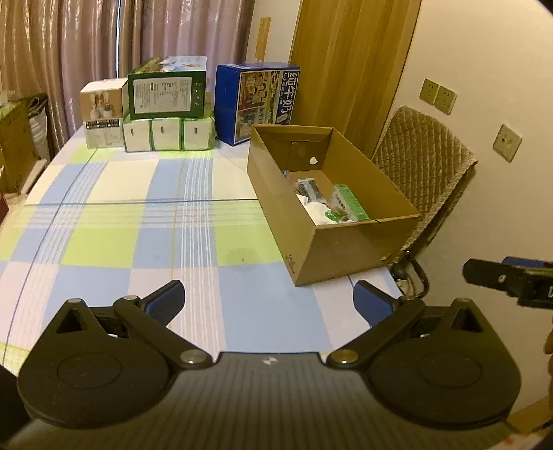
In this image, the depth of the blue milk case at x=257, y=100 is roughly 69.1 centimeters.
The estimated distance from the blue milk case at x=257, y=100 to the checked table at x=138, y=221 is 47.2 centimeters.
The segment joining the open cardboard box at x=349, y=242 and the grey packet at x=307, y=187 has a length of 24.4 centimeters.
Out of the quilted chair at x=421, y=159 and the open cardboard box at x=349, y=242, closest to the camera is the open cardboard box.
From the camera, the grey packet at x=307, y=187 is more distant than the surface at x=434, y=312 by 50.3 centimeters.
The depth of the green carton at x=349, y=203 is 50.2 centimeters.
Between the surface at x=189, y=277 and the checked table at x=138, y=221, the one lying at greater depth is the checked table at x=138, y=221.
The real-world distance between the green carton at x=349, y=203 and the quilted chair at x=421, y=159 is approximately 51.7 centimeters.
